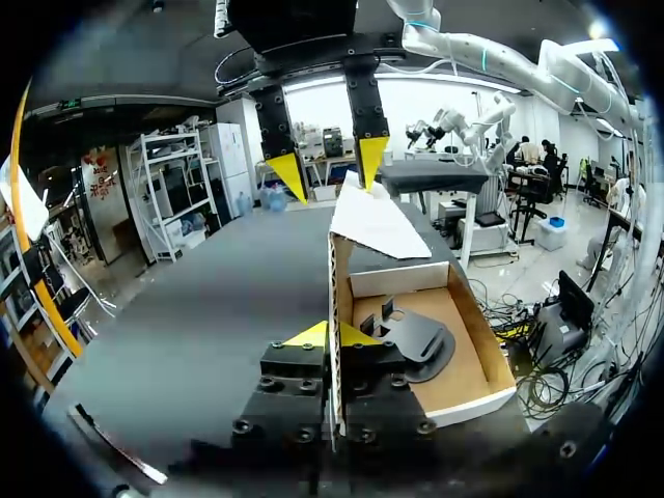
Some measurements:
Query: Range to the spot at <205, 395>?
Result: 0.16 m
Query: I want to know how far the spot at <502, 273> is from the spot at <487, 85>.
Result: 4.95 m
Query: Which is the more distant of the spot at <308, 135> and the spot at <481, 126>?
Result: The spot at <308, 135>
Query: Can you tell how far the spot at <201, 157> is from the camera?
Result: 3.01 m
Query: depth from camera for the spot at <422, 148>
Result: 3.95 m
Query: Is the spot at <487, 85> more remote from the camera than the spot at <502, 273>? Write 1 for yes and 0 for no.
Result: 1
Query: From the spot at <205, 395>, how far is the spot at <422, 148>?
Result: 4.76 m
